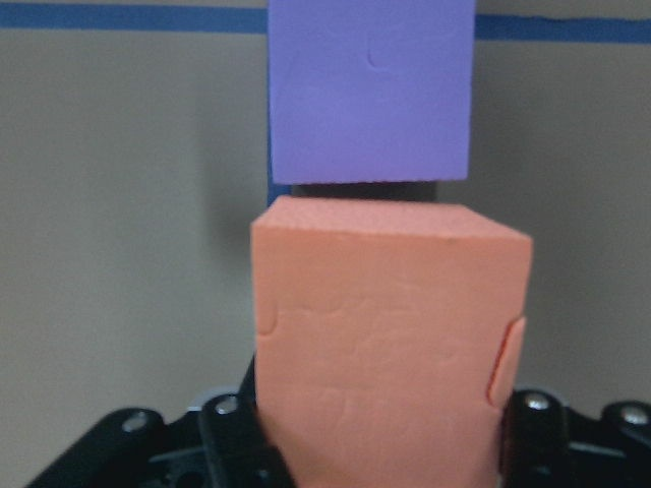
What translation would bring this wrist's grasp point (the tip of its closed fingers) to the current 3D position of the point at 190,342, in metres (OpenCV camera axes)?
(-0.076, 0.007, 0.057)

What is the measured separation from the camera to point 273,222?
101mm

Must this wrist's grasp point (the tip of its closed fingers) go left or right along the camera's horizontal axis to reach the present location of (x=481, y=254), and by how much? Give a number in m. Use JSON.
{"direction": "right", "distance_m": 0.018}

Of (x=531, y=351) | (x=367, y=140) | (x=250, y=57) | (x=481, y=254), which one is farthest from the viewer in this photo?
(x=531, y=351)

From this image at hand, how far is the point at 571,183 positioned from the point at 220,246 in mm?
155

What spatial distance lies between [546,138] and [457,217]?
10.7cm

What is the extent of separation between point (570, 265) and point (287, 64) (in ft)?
0.503

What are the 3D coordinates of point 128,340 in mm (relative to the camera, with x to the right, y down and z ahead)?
(-93, 44, 216)

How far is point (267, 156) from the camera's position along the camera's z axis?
199 mm

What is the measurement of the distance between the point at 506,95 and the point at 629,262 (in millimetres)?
94

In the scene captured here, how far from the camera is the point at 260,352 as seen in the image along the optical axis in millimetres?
102

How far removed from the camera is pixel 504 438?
85mm

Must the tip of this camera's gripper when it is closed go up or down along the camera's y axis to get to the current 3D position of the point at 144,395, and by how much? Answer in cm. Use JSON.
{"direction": "down", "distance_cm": 3.3}

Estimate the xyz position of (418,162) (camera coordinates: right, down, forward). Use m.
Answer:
(0.026, -0.024, 0.145)

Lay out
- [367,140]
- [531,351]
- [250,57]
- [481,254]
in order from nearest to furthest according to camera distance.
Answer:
[481,254], [367,140], [250,57], [531,351]

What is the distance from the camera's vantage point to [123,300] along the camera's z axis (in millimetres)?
212

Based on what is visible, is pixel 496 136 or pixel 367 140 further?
pixel 496 136

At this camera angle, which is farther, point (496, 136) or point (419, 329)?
point (496, 136)

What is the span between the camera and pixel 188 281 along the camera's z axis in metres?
0.211

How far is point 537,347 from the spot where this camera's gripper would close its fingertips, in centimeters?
10.3

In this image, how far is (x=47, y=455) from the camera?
0.225 metres

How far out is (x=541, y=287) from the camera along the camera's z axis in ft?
0.702

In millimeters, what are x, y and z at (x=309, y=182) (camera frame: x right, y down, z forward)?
(-7, -18, 146)

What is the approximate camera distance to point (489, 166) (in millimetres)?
204

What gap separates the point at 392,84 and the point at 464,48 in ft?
0.076

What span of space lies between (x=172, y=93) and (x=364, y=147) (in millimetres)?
98
